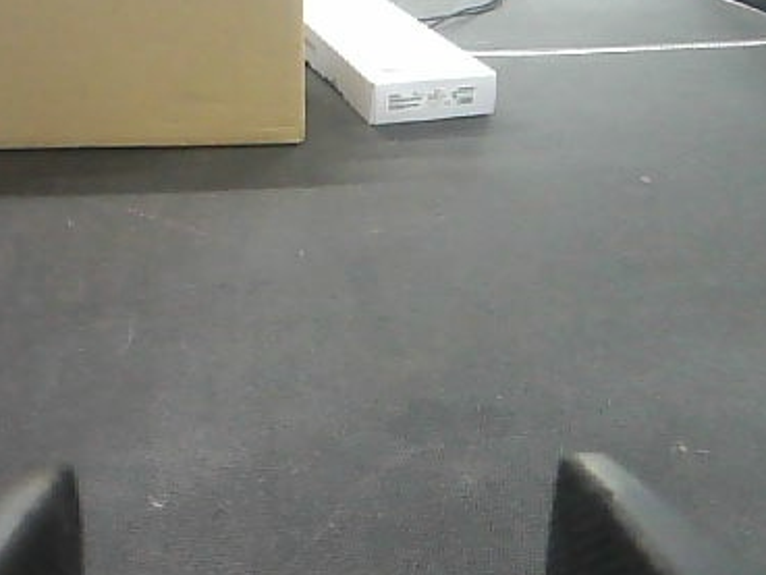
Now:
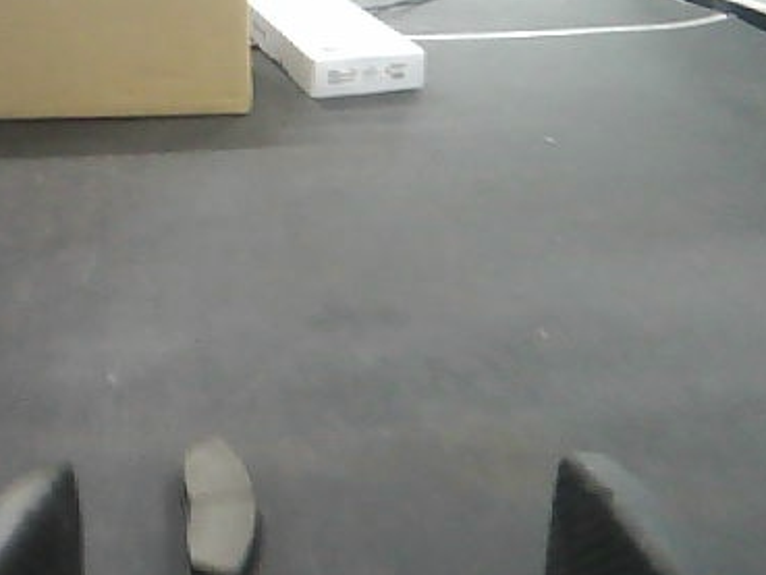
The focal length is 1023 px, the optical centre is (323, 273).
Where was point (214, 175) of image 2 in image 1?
[267, 221]
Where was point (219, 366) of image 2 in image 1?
[287, 488]
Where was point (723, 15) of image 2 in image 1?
out of view
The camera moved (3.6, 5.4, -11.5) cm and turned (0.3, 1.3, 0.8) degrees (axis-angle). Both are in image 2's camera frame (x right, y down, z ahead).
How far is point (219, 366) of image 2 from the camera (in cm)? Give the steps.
In image 1: (287, 488)
Lens distortion: small
With the camera's turn undone = (287, 488) rotated by (-0.3, -1.3, -0.8) degrees = (267, 494)
Disparity in y = 494 - 366 = 128 px
Pixels from centre = 494 - 273 = 221 px
Depth = (focal length * move down - pixels from centre * move ahead) / disparity = (1023 * 5.4 - 221 * (-11.5)) / 128 = (5524.2 - (-2541.5)) / 128 = 8065.7 / 128 = 63.0 cm
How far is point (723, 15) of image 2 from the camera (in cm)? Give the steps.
In image 1: out of view, so can't triangulate
Depth by eye ≈ 154.9 cm
